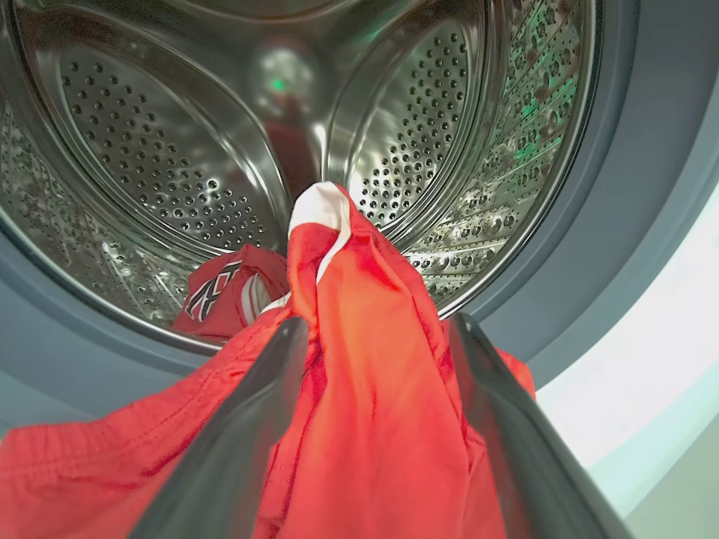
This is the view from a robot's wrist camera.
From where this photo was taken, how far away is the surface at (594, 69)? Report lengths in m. approximately 0.184 m
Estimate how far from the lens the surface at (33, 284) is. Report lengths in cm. approximately 16.8 cm
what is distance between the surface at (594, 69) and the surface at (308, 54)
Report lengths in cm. approximately 28.2 cm
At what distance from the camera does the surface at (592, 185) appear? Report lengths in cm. approximately 19.4 cm
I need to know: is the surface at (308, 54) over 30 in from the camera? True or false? false
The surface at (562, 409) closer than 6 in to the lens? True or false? false
